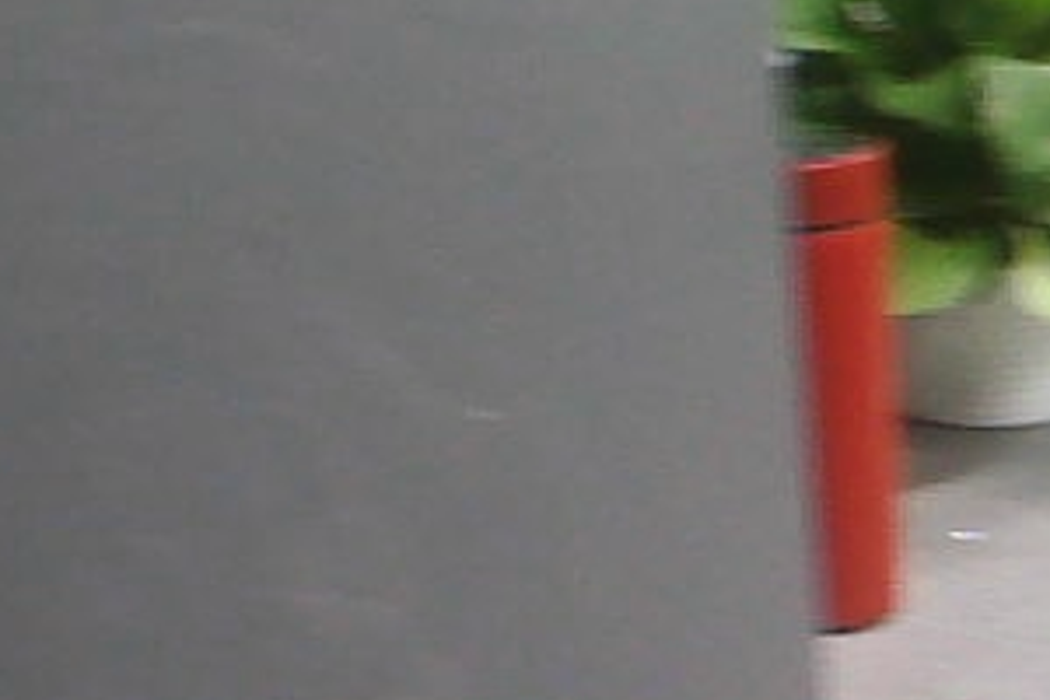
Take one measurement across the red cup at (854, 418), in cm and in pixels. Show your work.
Actual size ≈ 22.8 cm
Edge pixels: (839, 153), (867, 629)
Size in pixels = √((867 − 839)² + (629 − 153)²) = 477 px
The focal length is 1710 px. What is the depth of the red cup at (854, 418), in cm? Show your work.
Depth = focal length × actual size ÷ size in pixels = 1710 × 22.8 ÷ 477 = 81.7 cm
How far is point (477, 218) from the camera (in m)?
0.37
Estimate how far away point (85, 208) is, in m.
0.32
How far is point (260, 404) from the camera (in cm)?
34.6
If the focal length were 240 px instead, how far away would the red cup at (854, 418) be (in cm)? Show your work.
Depth = focal length × actual size ÷ size in pixels = 240 × 22.8 ÷ 477 = 11.5 cm
